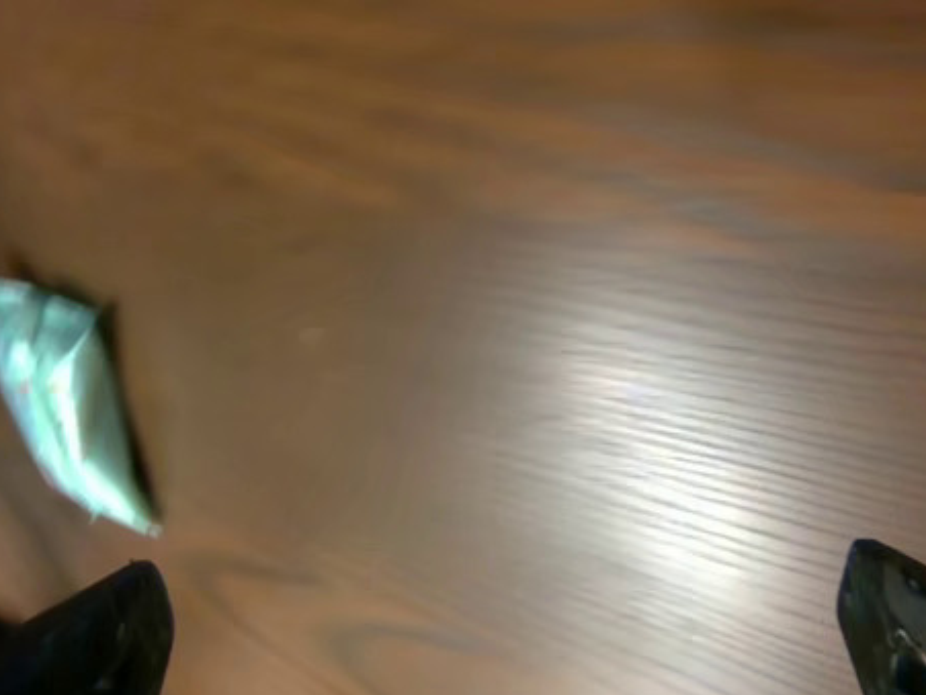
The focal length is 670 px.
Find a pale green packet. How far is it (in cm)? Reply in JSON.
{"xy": [52, 368], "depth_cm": 30.2}
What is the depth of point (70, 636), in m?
0.07
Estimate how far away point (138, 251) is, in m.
0.29
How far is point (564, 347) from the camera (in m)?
0.21
